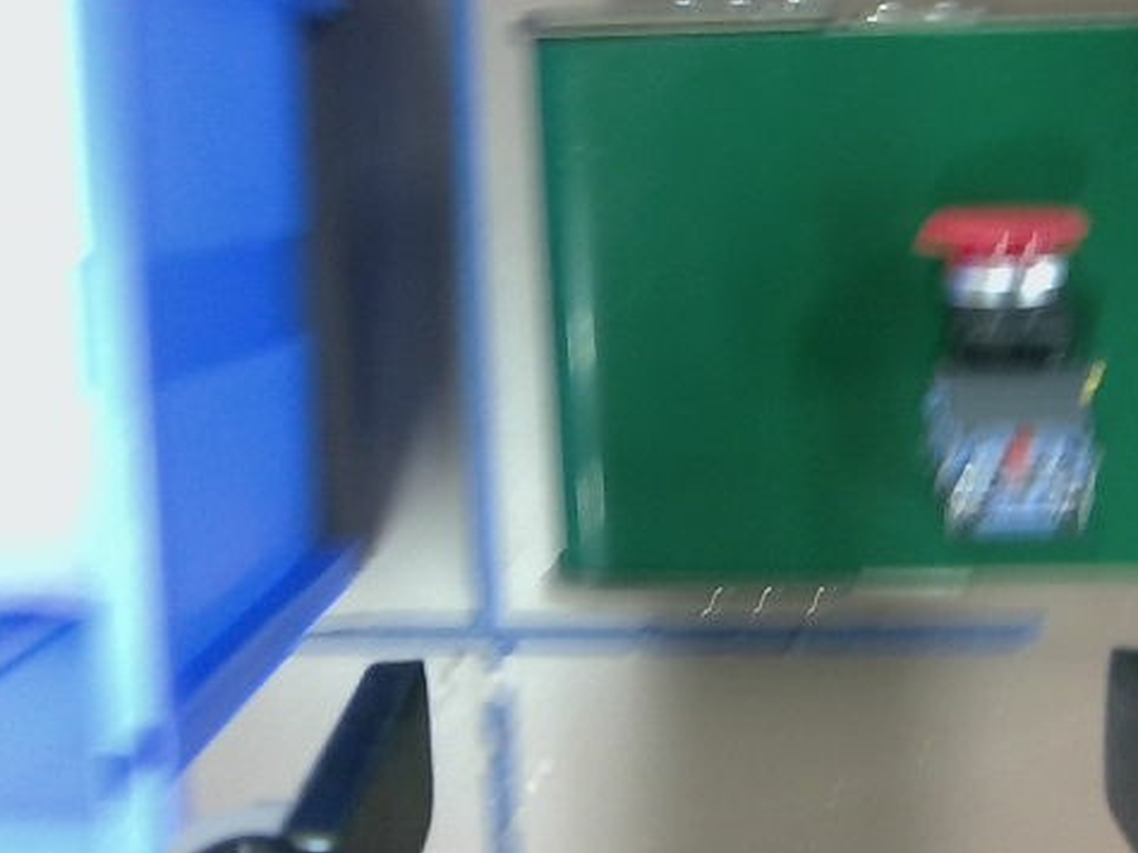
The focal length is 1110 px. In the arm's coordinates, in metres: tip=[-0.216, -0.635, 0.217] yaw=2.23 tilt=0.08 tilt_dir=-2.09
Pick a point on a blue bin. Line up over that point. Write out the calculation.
Blue bin: pixel (116, 554)
Going straight down, the gripper lands at: (739, 478)
Gap right in the image: about -0.134 m
Gap up in the image: about -0.001 m
Image right, in the arm's axes = (cos(yaw), sin(yaw)) = (cos(2.23), sin(2.23)) = (-0.612, 0.790)
Image up, in the arm's axes = (-sin(yaw), cos(yaw)) = (-0.790, -0.612)
Move = gap right * image right + gap up * image up = -0.134 * (-0.612, 0.790) + (-0.001) * (-0.790, -0.612) = (0.083, -0.105) m
Goal = tip + move = (-0.216, -0.635) + (0.083, -0.105) = (-0.133, -0.740) m
Distance to move = sqrt(0.083^2 + (-0.105)^2) = 0.134 m
Already lined up (within 0.02 m)? 0.134 >= 0.02, so no
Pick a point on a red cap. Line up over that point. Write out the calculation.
Red cap: pixel (957, 233)
Going straight down, the gripper lands at: (739, 478)
Gap right in the image: about 0.057 m
Gap up in the image: about 0.064 m
Image right, in the arm's axes = (cos(yaw), sin(yaw)) = (cos(2.23), sin(2.23)) = (-0.612, 0.790)
Image up, in the arm's axes = (-sin(yaw), cos(yaw)) = (-0.790, -0.612)
Move = gap right * image right + gap up * image up = 0.057 * (-0.612, 0.790) + 0.064 * (-0.790, -0.612) = (-0.085, 0.006) m
Goal = tip + move = (-0.216, -0.635) + (-0.085, 0.006) = (-0.301, -0.629) m
Distance to move = sqrt((-0.085)^2 + 0.006^2) = 0.085 m
Already lined up (within 0.02 m)? 0.085 >= 0.02, so no
